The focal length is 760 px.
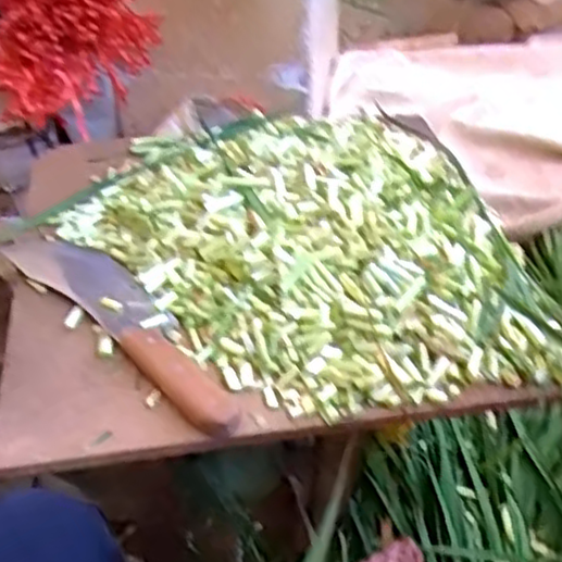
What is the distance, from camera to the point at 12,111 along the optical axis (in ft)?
2.824

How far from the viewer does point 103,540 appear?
0.493 m

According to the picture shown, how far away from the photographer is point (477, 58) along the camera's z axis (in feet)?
5.286

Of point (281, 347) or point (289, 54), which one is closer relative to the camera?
point (281, 347)

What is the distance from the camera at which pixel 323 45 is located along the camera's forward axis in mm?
1521

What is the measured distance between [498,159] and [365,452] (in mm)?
509

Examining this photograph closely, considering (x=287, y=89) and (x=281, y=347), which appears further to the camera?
(x=287, y=89)

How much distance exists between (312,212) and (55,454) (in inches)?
11.86

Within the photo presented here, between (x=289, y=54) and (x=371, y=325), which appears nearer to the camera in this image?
(x=371, y=325)

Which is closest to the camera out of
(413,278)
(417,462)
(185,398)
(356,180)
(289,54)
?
(185,398)

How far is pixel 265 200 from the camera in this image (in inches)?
28.11

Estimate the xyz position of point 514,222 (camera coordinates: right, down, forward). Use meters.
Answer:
(0.305, -0.077, 1.011)

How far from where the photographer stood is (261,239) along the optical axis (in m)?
0.655

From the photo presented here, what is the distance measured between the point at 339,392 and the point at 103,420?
178 millimetres

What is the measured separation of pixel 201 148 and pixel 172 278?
0.689ft

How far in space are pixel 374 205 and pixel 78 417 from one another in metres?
0.316

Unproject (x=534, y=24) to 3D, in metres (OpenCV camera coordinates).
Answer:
(0.591, -0.599, 1.801)

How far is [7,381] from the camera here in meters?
0.609

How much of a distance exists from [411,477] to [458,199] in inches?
12.41

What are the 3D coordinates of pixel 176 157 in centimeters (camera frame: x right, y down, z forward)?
(-11.2, -13.3, 81.8)

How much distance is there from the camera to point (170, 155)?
32.51 inches

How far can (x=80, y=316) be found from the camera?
2.147 ft

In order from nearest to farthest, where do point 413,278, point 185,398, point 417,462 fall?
point 185,398, point 413,278, point 417,462
